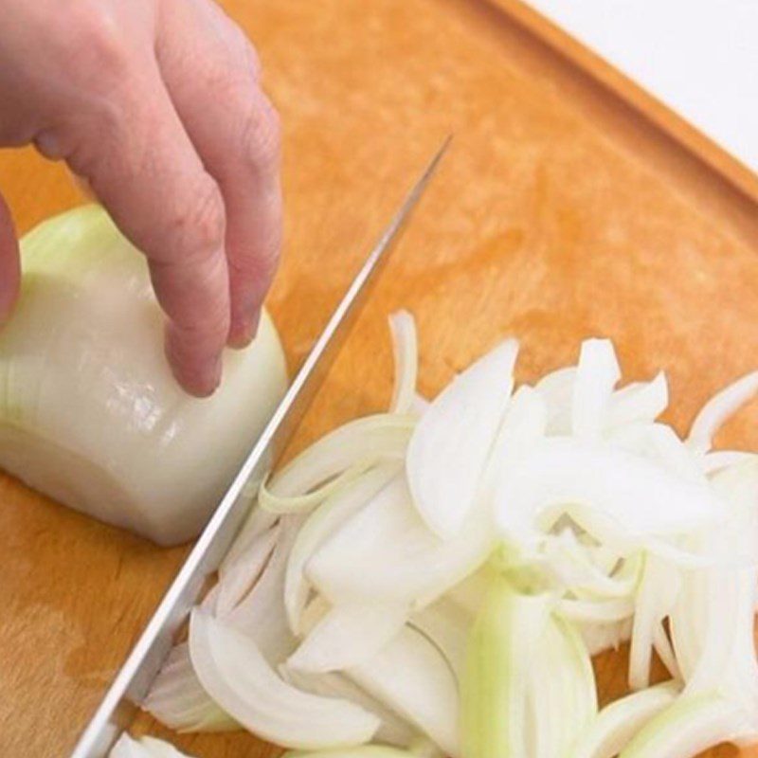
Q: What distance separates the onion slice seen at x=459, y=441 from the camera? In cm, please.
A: around 56.9 cm
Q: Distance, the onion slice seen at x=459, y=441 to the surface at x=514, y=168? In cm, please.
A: around 12.5 cm
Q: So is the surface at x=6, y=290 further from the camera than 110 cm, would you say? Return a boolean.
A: false
